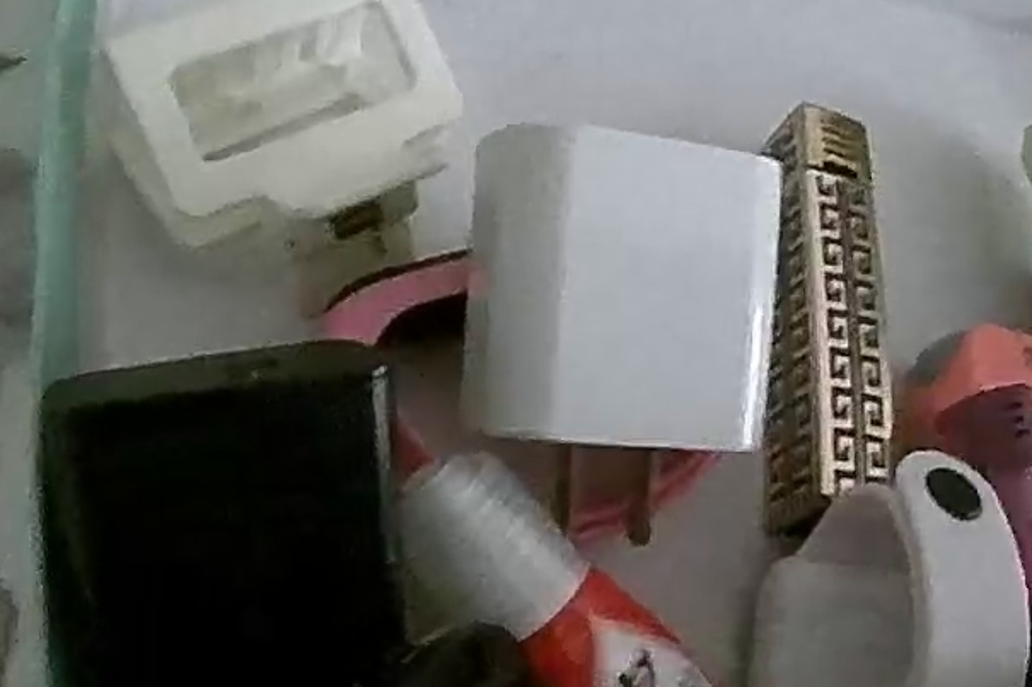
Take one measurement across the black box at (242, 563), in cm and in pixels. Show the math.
Actual size ≈ 4.5 cm
Endpoints: (47, 580), (397, 551)
Size in the image = √((397 - 47)² + (580 - 551)²) = 351 px
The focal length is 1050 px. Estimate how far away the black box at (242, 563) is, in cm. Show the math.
Distance from the camera = focal length · actual size / size in the image = 1050 · 4.5 / 351 = 13.5 cm
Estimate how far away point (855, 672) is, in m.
0.140
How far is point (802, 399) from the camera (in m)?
0.169
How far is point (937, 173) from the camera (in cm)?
21.0
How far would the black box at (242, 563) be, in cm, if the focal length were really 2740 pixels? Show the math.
Distance from the camera = focal length · actual size / size in the image = 2740 · 4.5 / 351 = 35.1 cm
